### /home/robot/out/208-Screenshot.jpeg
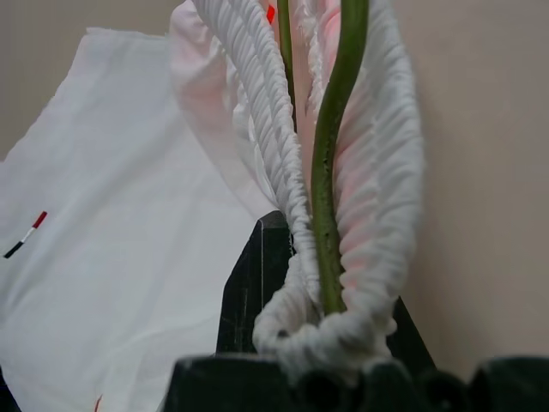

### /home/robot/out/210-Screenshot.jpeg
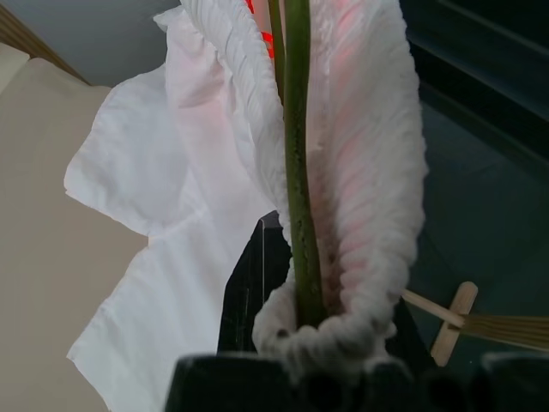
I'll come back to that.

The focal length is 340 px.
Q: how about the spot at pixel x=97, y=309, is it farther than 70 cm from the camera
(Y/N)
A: N
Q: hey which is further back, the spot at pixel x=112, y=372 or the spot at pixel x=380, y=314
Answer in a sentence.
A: The spot at pixel x=112, y=372 is further.
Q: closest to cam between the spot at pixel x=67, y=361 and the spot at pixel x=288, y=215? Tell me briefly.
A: Closer: the spot at pixel x=288, y=215
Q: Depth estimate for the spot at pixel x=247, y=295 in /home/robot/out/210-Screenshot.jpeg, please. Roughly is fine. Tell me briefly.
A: 7 cm, roughly.
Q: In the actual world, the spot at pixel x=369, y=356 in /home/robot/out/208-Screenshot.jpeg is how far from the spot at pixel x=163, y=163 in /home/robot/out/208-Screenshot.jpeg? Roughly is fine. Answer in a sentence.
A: It comes to 20 cm.
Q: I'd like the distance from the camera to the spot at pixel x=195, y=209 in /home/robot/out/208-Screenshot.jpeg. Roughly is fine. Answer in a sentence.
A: That's 22 cm.
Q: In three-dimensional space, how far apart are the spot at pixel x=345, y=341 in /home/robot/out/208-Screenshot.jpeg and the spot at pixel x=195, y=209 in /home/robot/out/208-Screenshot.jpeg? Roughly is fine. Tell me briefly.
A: ~16 cm
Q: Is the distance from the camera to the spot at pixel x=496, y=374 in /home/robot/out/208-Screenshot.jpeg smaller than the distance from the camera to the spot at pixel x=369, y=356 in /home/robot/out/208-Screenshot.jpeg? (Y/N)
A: Y
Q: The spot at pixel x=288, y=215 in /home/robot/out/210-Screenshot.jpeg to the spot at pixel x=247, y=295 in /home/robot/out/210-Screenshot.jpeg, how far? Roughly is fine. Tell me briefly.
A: Just about 2 cm.
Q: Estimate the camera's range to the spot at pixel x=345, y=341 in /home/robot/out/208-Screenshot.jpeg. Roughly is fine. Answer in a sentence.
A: The depth is 8 cm.
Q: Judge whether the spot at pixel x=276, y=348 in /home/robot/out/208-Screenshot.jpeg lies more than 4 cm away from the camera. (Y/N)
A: Y
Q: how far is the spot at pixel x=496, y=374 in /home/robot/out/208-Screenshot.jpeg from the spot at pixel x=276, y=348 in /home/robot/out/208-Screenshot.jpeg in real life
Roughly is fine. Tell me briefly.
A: Close to 4 cm.
